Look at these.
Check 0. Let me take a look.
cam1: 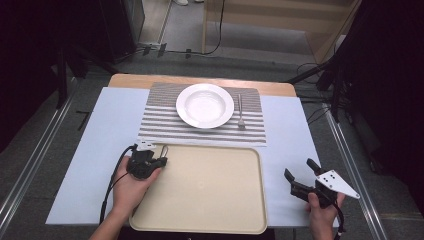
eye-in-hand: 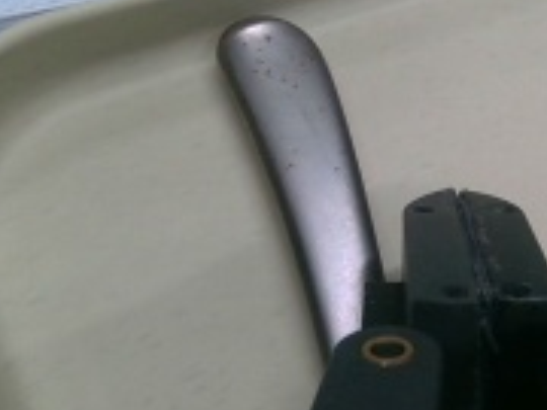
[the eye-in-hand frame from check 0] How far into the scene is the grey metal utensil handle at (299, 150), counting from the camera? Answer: 4.6 inches
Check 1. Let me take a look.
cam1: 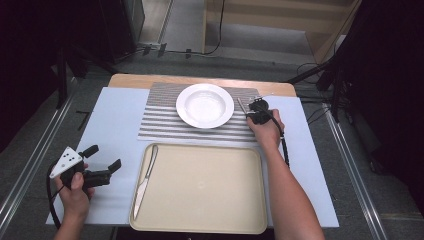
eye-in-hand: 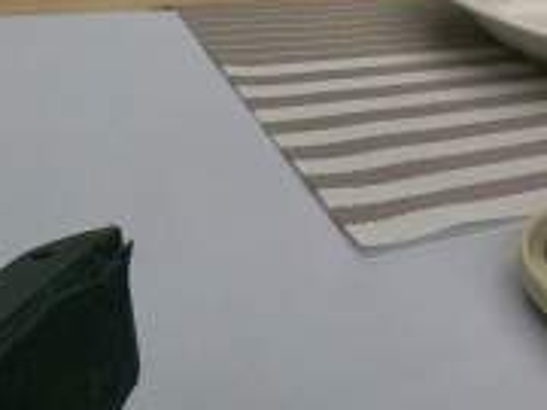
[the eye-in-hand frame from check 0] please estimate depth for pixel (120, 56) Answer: 4.8 inches
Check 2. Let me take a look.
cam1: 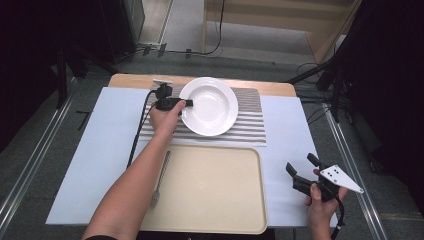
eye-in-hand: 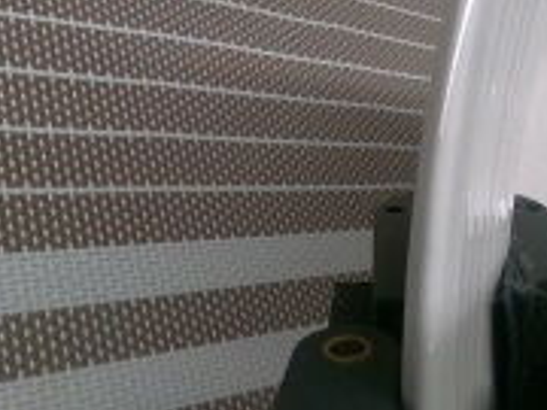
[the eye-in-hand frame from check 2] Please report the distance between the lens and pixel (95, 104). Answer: 5.9 inches
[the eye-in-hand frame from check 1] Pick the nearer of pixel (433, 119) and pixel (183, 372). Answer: Pixel (183, 372)
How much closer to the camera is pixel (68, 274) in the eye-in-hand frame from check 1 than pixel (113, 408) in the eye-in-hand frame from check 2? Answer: 1.8 inches
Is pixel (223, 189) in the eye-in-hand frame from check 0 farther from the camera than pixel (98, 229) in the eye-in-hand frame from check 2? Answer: No
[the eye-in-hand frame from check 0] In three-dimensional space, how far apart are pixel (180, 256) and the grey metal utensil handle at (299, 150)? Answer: 1.1 inches
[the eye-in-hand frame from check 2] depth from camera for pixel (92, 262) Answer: 5.3 inches
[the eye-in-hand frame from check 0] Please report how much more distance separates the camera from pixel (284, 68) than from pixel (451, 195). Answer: 1.0 inches
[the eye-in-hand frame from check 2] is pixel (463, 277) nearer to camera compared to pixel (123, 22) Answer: Yes
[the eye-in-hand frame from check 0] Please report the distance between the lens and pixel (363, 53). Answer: 5.1 inches
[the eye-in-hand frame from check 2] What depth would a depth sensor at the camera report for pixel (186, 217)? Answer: 5.9 inches
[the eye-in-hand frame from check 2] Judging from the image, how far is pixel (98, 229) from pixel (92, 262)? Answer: 0.3 inches
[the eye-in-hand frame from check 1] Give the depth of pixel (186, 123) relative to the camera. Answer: 11.3 inches
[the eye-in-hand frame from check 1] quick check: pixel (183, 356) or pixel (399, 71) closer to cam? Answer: Pixel (183, 356)
